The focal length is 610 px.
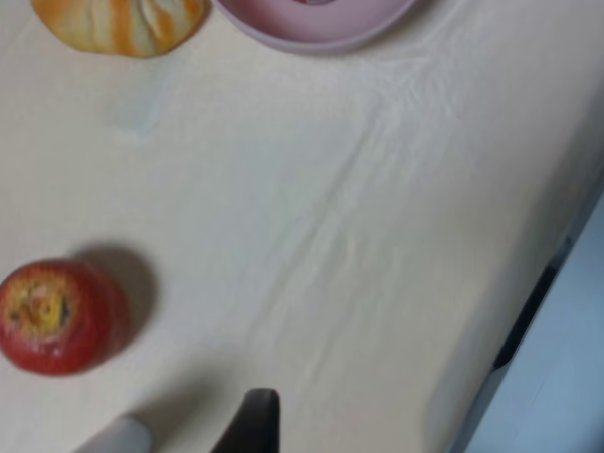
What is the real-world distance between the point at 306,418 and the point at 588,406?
174 millimetres

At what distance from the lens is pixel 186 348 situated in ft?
1.341

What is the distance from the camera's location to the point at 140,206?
1.367ft

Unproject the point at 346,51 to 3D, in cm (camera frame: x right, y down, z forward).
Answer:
(3.0, -12.0, 42.1)

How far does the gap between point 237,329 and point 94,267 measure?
10.0cm

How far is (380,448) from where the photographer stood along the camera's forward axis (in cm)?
40.2

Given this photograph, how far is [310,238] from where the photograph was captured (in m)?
0.414

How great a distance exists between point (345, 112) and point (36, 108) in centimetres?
21.1

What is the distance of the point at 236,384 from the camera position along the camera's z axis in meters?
0.406

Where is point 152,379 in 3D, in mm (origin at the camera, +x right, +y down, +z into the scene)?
(-100, 102, 408)

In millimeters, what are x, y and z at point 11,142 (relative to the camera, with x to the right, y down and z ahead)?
(-198, -58, 421)

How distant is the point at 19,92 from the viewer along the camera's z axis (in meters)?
0.422

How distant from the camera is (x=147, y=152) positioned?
0.419 metres

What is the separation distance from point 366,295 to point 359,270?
0.018 m

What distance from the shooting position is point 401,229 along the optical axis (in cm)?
41.4

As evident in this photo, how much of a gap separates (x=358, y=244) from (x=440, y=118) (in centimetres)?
10.4

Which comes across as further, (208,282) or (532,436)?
(208,282)

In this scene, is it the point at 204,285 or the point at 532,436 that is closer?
the point at 532,436

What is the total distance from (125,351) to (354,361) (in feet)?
0.504

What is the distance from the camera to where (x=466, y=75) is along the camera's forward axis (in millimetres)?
422
